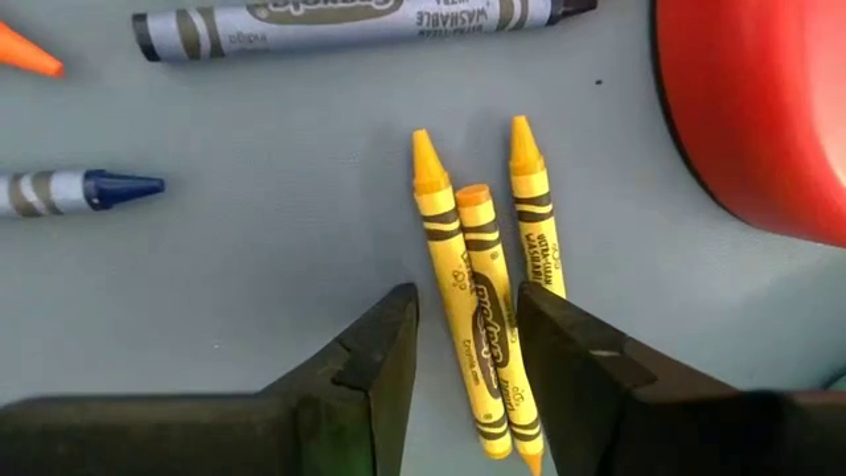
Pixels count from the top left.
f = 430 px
[INFO] the orange crayon @ (x=45, y=64) distance from viewpoint: 0.07 m
[INFO] finger alignment to the blue-tipped crayon @ (x=57, y=192): left by 0.08 m, up by 0.04 m
[INFO] gripper lateral delta to the orange crayon @ (x=45, y=64): left by 0.08 m
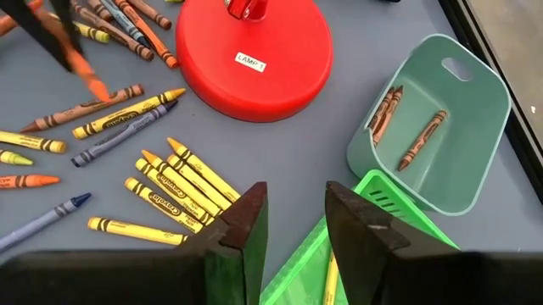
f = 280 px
[INFO] the yellow crayon @ (x=127, y=113) distance from viewpoint: 0.22 m
[INFO] finger alignment to the yellow crayon @ (x=127, y=113): left by 0.13 m, up by 0.01 m
[INFO] gripper lateral delta to the blue-grey crayon @ (x=114, y=140): left by 0.14 m
